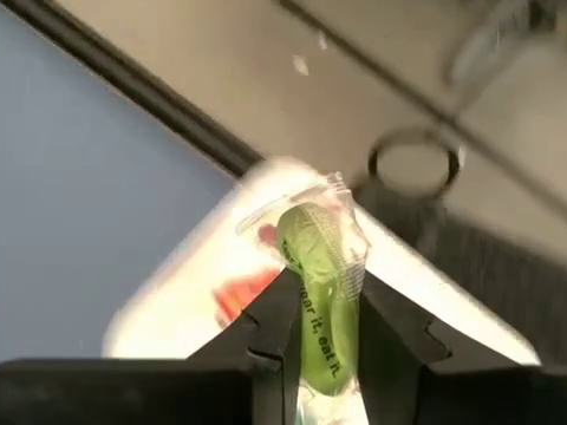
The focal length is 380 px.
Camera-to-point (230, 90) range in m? ~1.34 meters.
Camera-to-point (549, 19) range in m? ~1.98 meters.
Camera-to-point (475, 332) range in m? ~0.22 meters.
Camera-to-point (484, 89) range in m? ~1.70 meters.
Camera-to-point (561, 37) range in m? ~1.99 meters.
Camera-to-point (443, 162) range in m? ~1.48 meters.
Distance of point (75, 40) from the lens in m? ~0.29 meters.
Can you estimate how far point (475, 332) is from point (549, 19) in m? ~2.45 meters.
